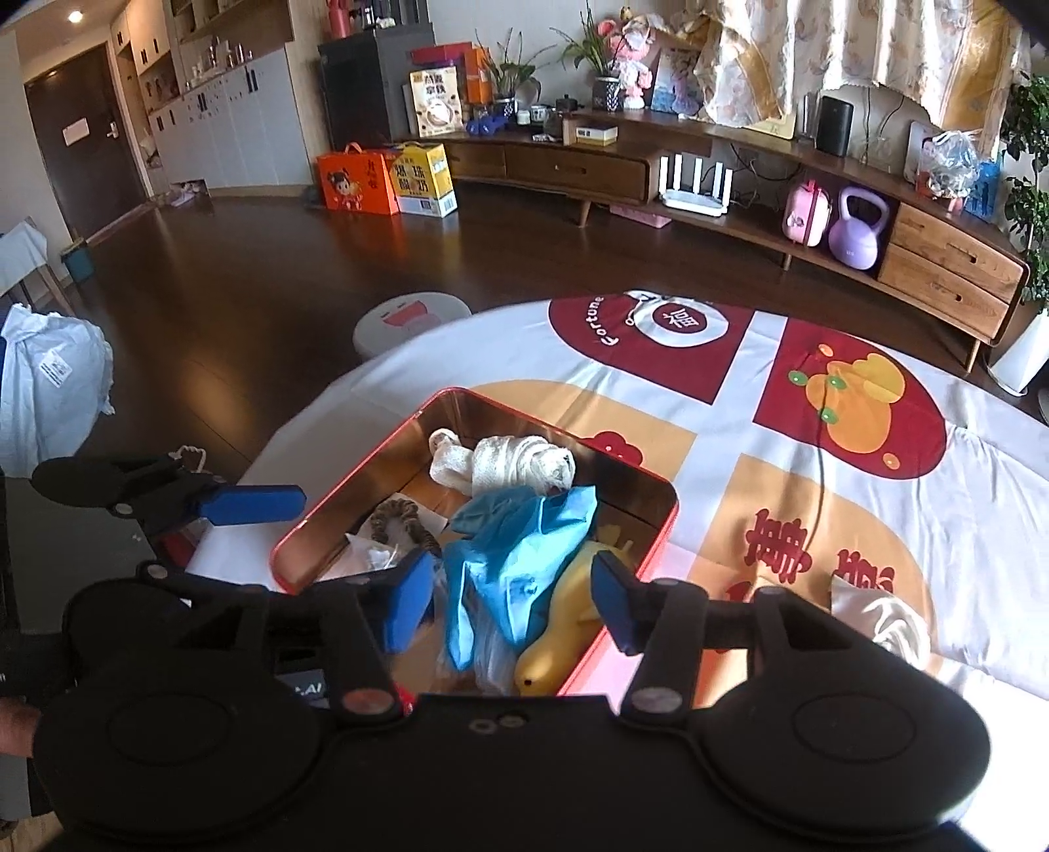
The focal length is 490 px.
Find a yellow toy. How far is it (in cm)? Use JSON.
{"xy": [548, 660], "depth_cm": 22.2}
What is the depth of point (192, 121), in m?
2.50
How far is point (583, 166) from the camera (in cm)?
155.8
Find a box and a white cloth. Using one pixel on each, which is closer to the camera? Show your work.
Box: at (420, 173), depth ≈ 179.8 cm
White cloth: at (500, 463), depth ≈ 31.2 cm
Comparison: 31.2 < 179.8
Answer: white cloth
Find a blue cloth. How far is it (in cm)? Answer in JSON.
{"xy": [518, 554], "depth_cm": 25.1}
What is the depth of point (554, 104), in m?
1.69
